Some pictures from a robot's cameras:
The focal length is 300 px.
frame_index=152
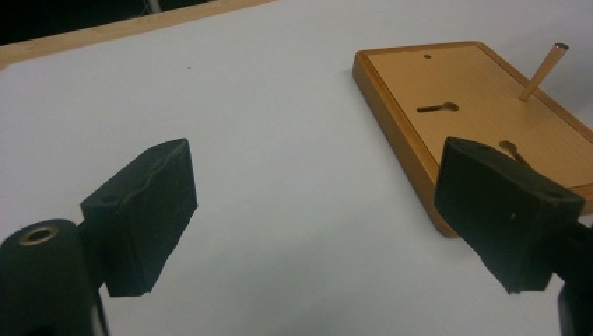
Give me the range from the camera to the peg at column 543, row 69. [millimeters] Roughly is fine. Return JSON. {"value_mm": 207}
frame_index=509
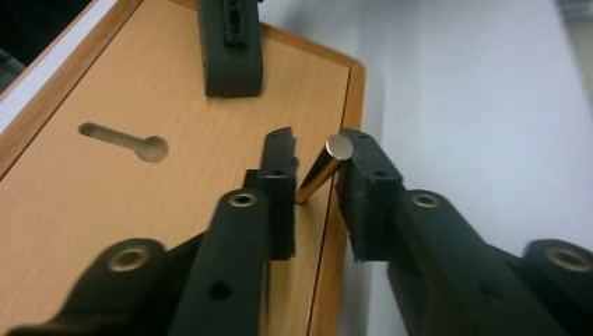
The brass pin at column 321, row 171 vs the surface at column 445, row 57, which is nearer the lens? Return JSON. {"value": "brass pin at column 321, row 171"}
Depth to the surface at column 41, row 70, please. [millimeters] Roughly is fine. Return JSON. {"value_mm": 371}
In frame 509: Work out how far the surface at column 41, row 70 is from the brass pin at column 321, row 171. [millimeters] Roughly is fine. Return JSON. {"value_mm": 444}
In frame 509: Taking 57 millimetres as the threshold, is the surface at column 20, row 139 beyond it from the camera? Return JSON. {"value": true}
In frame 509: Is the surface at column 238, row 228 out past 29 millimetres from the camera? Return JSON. {"value": true}
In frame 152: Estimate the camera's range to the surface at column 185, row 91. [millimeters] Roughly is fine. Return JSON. {"value_mm": 258}
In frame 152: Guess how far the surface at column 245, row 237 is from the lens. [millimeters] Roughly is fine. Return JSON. {"value_mm": 167}
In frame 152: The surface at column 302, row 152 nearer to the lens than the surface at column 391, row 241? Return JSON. {"value": false}
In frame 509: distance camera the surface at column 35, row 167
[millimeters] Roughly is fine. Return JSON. {"value_mm": 95}
